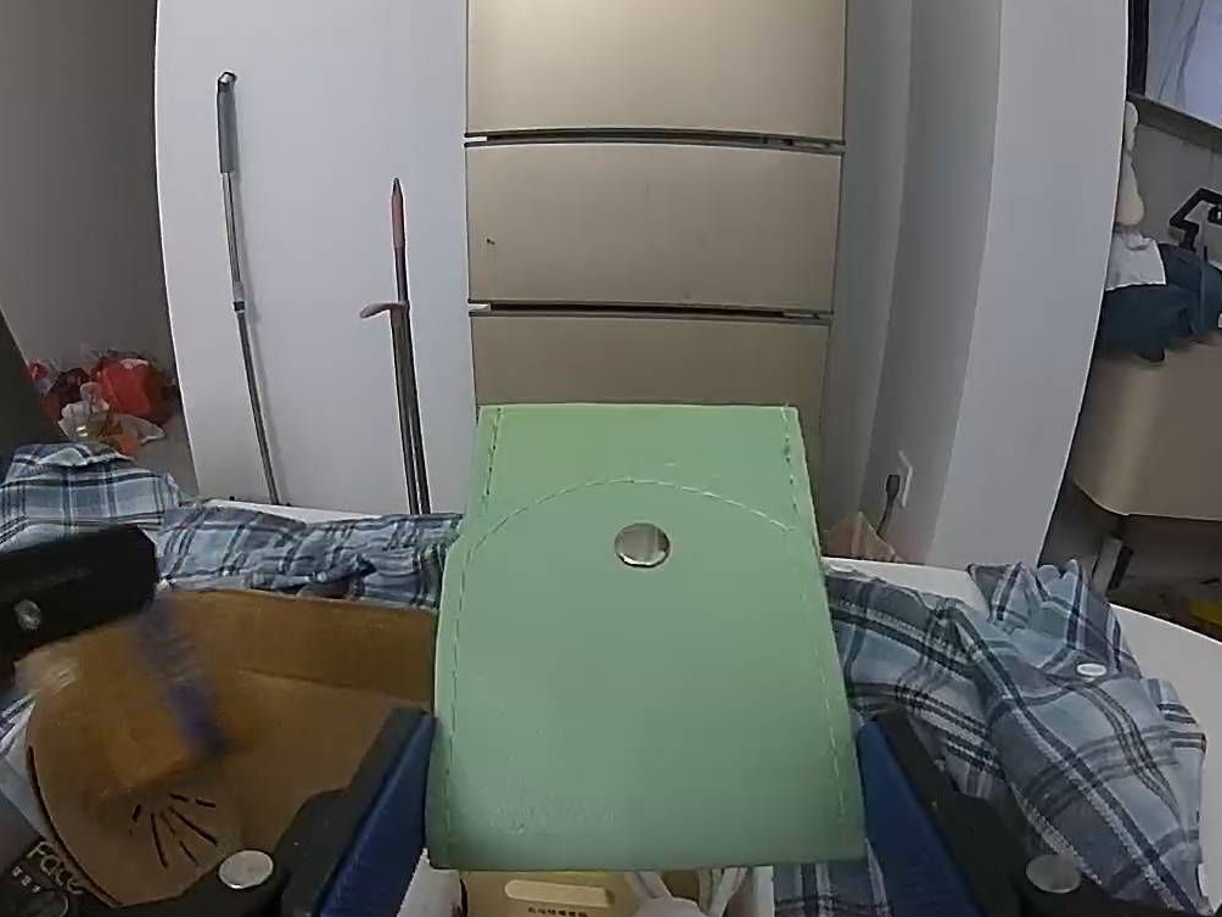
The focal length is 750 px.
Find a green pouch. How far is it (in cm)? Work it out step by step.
Location: (640, 702)
Edges: (437, 637), (831, 637)
Span in pixels = 831 - 437 = 394 px
Actual span ~ 6.8 cm
Distance from the camera = focal length * actual span / span in pixels = 750 * 6.8 / 394 = 12.9 cm
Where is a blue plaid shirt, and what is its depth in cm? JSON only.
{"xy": [1086, 761], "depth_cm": 19.7}
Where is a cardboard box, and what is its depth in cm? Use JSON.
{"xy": [302, 674], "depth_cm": 27.8}
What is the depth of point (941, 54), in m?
1.107
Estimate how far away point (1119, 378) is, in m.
1.123
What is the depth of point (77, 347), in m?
2.399
